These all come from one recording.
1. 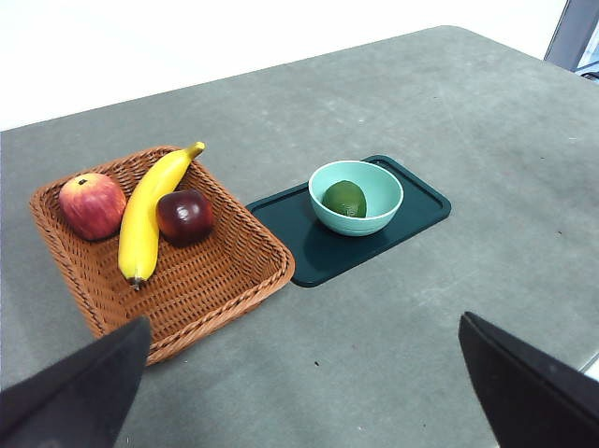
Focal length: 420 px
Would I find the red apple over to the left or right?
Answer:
Left
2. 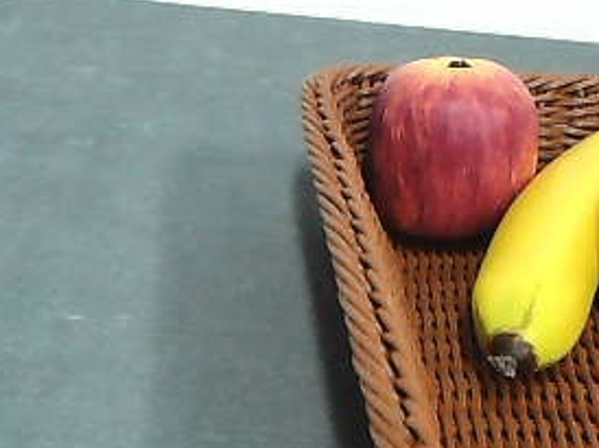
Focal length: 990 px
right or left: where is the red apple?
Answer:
Right
